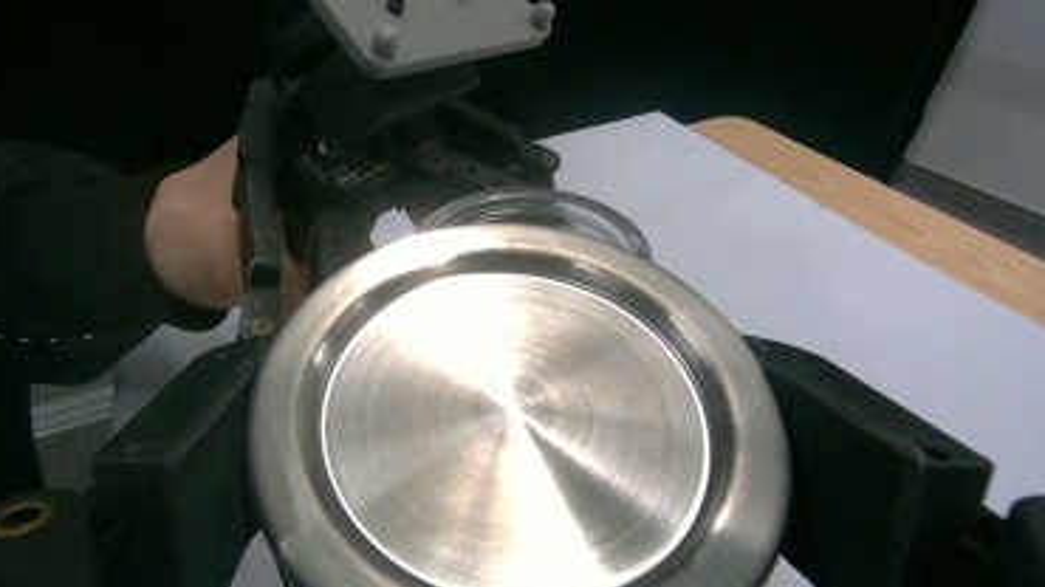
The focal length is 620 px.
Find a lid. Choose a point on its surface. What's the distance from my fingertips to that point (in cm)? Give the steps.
Where the fingertips would meet: at (493, 373), depth ≈ 11.2 cm
Lid: at (518, 452), depth ≈ 7.2 cm
Ahead = object depth − fingertip depth = 7.2 − 11.2 = -4.0 cm
Right of the fingertips ≈ 0.0 cm
Down from the fingertips ≈ 0.7 cm
Total distance = √(ahead² + right² + down²) = √((-4.0)² + 0.0² + 0.7²) = 4.1 cm
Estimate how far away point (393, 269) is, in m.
0.085
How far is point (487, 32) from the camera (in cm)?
15.4
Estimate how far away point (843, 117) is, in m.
1.360
